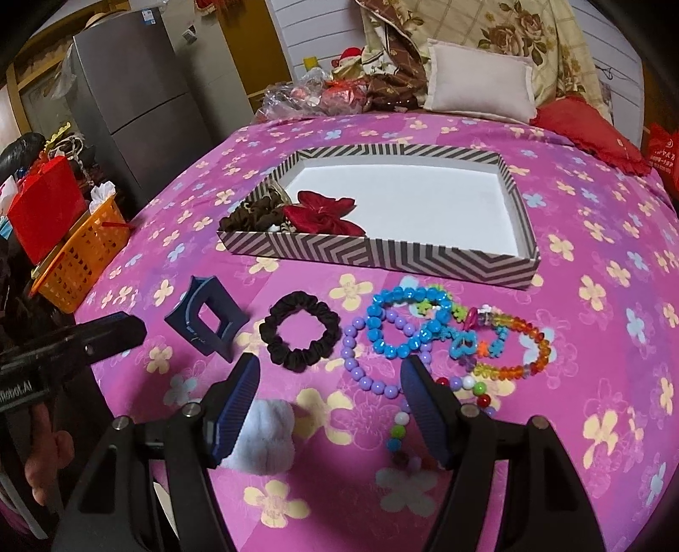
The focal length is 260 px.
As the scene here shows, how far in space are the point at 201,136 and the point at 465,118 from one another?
1.352m

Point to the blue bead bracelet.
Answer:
(407, 322)

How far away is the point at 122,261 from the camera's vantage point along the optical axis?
1.373 ft

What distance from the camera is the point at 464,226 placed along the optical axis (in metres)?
0.242

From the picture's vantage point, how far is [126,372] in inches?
8.96

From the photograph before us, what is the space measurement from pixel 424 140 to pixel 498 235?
10.84 inches

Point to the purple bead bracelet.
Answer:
(373, 361)

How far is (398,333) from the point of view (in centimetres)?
18.9

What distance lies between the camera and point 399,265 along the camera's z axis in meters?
0.218

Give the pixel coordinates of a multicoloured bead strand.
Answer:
(399, 431)

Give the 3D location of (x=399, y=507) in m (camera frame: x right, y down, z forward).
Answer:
(0.043, 0.129, 0.110)

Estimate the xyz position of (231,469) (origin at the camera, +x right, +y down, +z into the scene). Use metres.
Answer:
(-0.070, 0.130, 0.146)

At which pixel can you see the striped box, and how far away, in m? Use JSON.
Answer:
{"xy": [382, 251], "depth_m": 0.211}

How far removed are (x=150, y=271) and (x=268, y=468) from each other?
37.0cm

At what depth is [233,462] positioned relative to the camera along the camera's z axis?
0.399 feet

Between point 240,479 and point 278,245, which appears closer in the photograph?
point 240,479

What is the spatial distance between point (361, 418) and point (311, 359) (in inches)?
2.28

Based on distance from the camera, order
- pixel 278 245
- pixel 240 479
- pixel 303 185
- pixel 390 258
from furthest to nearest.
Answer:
pixel 303 185, pixel 278 245, pixel 390 258, pixel 240 479

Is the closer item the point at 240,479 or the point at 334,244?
the point at 240,479

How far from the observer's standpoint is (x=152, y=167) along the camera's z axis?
983 mm

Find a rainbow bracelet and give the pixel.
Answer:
[522, 343]

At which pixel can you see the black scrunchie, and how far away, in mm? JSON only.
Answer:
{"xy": [300, 336], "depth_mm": 209}

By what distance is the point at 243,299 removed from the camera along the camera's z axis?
9.95 inches
